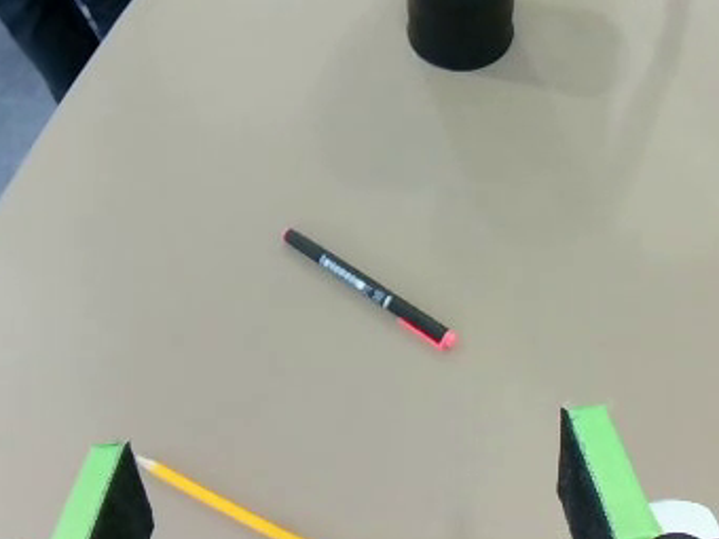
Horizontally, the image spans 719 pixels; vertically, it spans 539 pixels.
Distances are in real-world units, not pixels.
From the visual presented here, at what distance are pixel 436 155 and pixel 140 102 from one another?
0.237 m

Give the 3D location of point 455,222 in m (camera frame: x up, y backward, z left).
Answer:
(0.031, -0.511, -0.065)

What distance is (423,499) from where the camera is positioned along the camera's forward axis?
44.7 cm

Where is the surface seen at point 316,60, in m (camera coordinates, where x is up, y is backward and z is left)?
(0.161, -0.574, 0.033)

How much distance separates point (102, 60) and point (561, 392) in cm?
44.4

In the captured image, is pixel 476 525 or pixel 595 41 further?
pixel 595 41

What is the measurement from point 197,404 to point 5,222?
0.220 m

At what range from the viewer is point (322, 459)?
46.2 centimetres

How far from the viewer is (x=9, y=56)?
1.865 metres

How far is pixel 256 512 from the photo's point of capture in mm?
453

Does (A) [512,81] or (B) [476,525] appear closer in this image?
(B) [476,525]

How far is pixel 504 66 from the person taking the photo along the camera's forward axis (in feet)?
1.821

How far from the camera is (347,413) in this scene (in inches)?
18.55

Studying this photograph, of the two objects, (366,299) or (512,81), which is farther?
(512,81)

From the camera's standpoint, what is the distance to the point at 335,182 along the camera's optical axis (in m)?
0.533

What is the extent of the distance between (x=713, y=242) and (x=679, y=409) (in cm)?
11.9

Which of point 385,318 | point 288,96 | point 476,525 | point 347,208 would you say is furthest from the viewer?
point 288,96

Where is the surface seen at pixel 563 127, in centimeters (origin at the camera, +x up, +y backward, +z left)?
(10.0, -53.0, -14.7)

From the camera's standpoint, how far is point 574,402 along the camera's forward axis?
45.8 centimetres

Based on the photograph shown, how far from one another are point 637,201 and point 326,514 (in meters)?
0.291

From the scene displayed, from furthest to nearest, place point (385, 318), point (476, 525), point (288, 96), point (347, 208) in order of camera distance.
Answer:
point (288, 96) → point (347, 208) → point (385, 318) → point (476, 525)

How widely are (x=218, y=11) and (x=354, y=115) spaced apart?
160 mm

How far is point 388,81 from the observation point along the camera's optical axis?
1.836 ft
